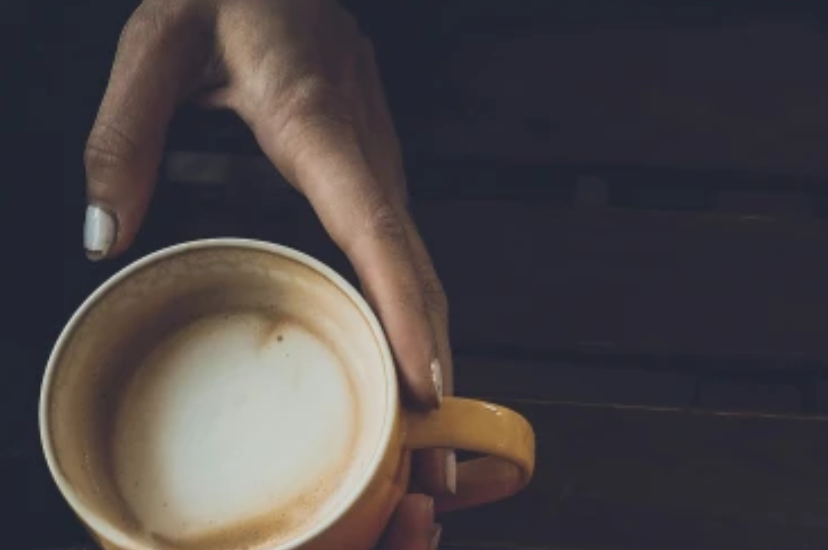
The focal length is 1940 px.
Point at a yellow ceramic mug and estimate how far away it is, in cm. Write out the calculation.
Location: (217, 307)
Endpoints: (46, 370), (520, 488)
Apparent size = sqrt((520 - 46)^2 + (488 - 370)^2) = 488 px
Physical size ≈ 12.0 cm
Depth = focal length * physical size / apparent size = 1940 * 12.0 / 488 = 47.7 cm
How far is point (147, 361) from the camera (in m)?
0.49
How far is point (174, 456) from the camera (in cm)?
47.9
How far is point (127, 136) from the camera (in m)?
0.54
